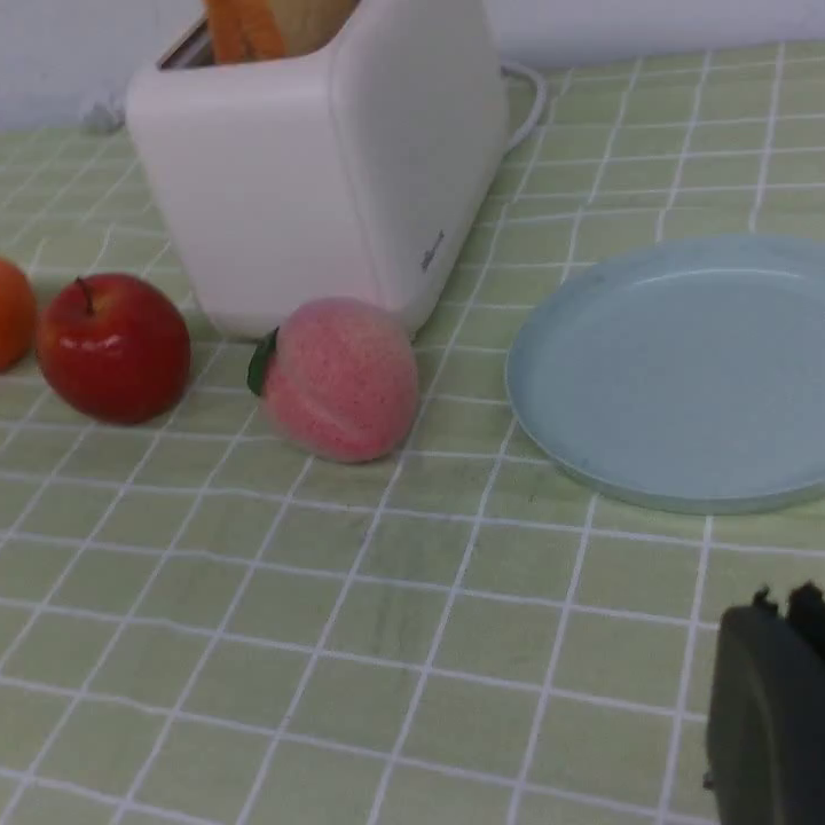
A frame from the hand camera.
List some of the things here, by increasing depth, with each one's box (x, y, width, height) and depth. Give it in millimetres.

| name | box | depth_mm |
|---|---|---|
| pink peach | [250, 298, 169, 165] | 466 |
| white toaster | [126, 0, 382, 338] | 477 |
| red apple | [37, 273, 154, 152] | 532 |

